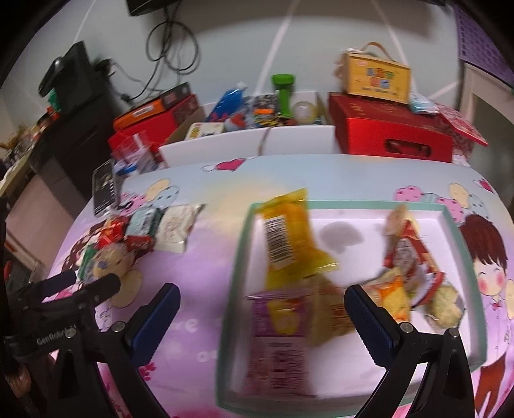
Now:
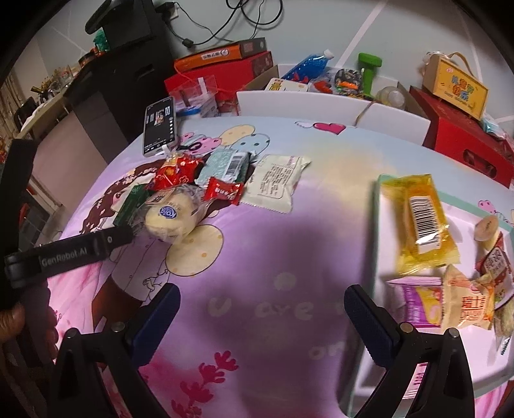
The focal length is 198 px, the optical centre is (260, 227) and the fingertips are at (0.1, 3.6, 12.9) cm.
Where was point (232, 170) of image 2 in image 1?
[145, 225]
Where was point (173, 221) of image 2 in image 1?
[106, 270]
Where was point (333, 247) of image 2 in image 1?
[211, 275]
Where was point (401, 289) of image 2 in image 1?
[252, 303]
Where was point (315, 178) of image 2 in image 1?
[207, 218]
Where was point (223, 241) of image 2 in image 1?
[142, 280]
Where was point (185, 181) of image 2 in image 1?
[117, 238]
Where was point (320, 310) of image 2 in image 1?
[202, 324]
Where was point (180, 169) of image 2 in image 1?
[113, 230]
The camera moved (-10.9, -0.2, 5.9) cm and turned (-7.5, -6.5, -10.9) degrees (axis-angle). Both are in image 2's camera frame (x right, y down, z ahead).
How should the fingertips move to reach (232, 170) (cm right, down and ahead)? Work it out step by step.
Same point in image 1: (145, 225)
Lens distortion: too large to triangulate
Estimated depth ≈ 22.5 cm
Right of the camera ≈ -3.3 cm
Down from the camera ≈ -6.7 cm
Offset = (right, down, depth) - fingertips = (-3.3, -6.7, 22.5) - (0.1, 3.6, 12.9) = (-3.4, -10.3, 9.6) cm
Is that point where the fingertips would close? no
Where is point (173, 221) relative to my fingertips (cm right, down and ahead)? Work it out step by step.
Same point in image 1: (106, 270)
Lens distortion: too large to triangulate
Estimated depth ≈ 17.3 cm
Right of the camera ≈ -8.1 cm
Down from the camera ≈ -0.6 cm
Offset = (right, down, depth) - fingertips = (-8.1, -0.6, 17.3) - (0.1, 3.6, 12.9) = (-8.2, -4.2, 4.4) cm
Is that point where the fingertips would close? no
